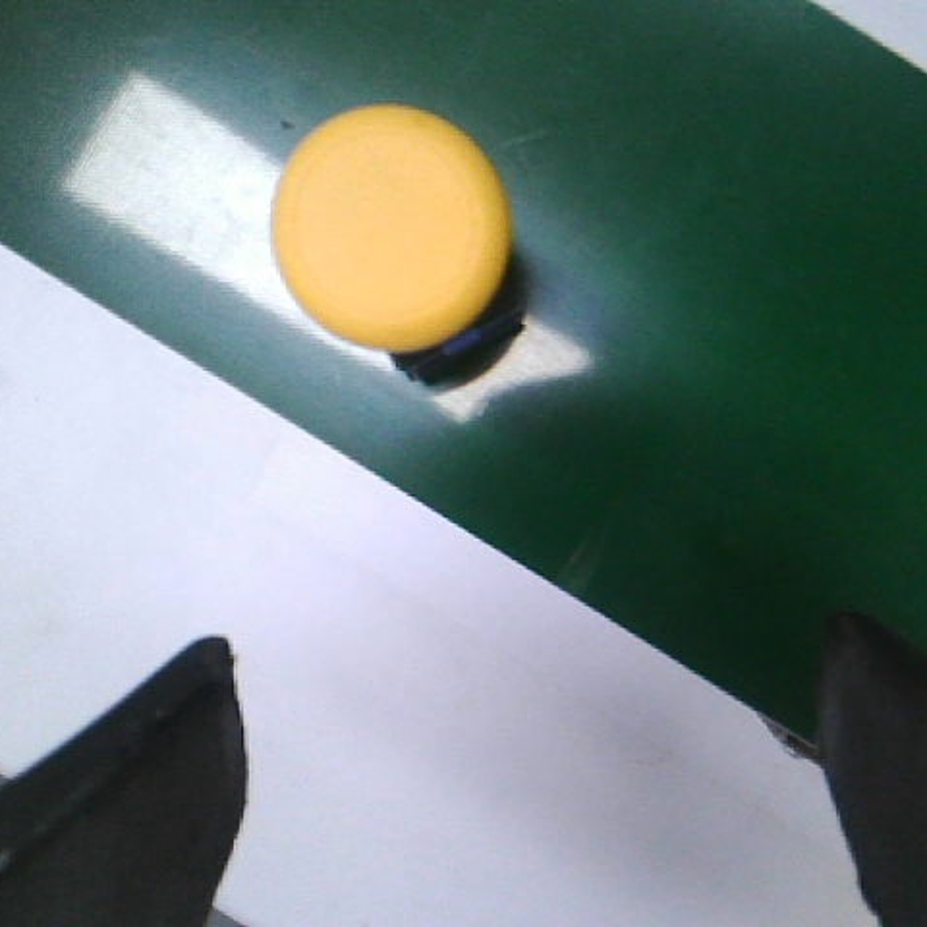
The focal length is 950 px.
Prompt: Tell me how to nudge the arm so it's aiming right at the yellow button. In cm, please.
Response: Left: 2.4 cm; up: 5.3 cm

